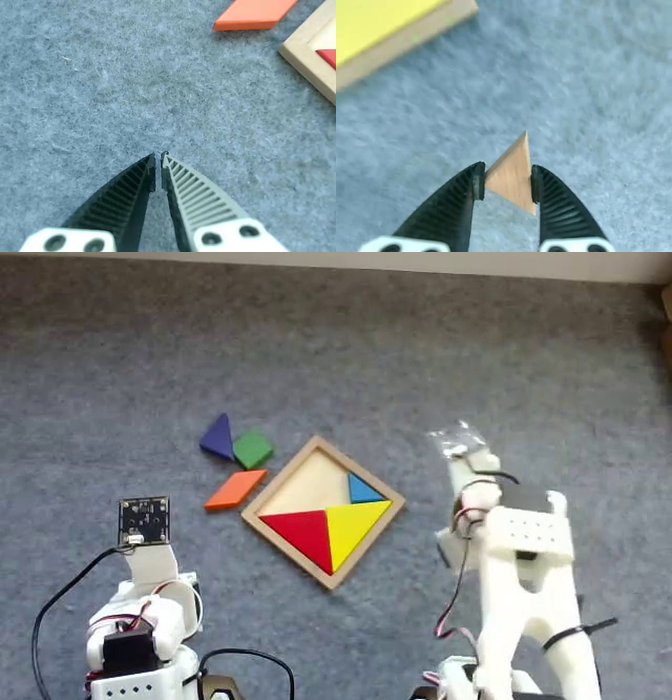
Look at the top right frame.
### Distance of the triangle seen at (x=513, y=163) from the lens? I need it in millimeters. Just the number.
111

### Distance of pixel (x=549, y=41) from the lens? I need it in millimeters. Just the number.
137

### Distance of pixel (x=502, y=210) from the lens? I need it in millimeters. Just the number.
174

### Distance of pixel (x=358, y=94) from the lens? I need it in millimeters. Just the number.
144

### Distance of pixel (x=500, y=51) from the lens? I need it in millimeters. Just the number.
138

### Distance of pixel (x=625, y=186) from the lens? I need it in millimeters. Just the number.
171

